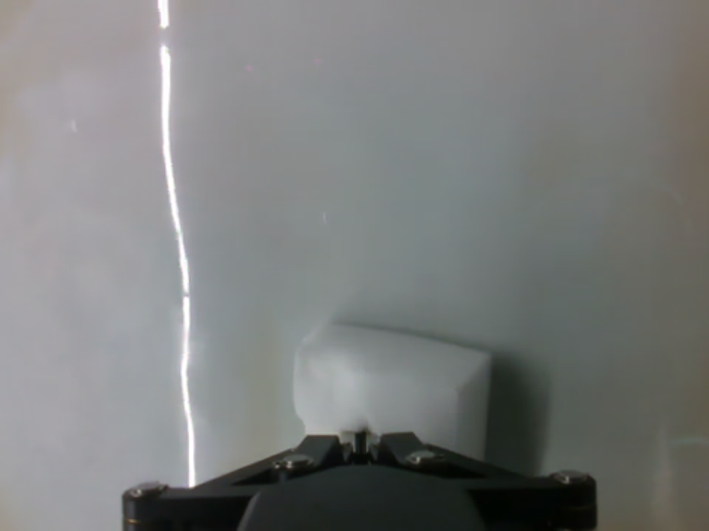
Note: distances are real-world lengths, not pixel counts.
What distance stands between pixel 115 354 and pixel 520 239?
0.19 metres

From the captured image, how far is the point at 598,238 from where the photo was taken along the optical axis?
0.739 ft

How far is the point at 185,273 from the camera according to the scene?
284 millimetres

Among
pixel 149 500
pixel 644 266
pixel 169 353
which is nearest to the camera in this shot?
pixel 149 500

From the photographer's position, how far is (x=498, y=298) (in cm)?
24.0

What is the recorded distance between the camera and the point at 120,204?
0.29 metres

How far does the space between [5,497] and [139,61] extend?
8.98 inches

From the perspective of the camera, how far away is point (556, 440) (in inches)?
9.51

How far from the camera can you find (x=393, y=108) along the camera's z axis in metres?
0.24

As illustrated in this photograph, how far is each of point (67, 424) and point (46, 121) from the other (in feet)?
0.46

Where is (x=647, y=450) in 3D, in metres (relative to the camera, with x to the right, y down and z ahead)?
(0.102, 0.064, 0.231)

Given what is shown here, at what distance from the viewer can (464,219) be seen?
240 millimetres

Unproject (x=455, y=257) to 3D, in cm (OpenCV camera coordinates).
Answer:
(3.7, -0.3, 24.3)

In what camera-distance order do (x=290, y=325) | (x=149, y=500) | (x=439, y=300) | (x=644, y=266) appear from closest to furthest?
(x=149, y=500) → (x=644, y=266) → (x=439, y=300) → (x=290, y=325)

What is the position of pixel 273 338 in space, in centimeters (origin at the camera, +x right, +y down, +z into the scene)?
(-3.3, 3.0, 27.4)

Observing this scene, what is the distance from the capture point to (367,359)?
0.792 ft

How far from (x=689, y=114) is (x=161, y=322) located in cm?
21.9

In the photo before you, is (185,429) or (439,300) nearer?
(439,300)

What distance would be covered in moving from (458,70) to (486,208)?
0.05 meters

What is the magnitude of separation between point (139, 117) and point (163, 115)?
1.1 centimetres

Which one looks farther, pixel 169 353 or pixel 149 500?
pixel 169 353

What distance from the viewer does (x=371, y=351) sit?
24.4cm
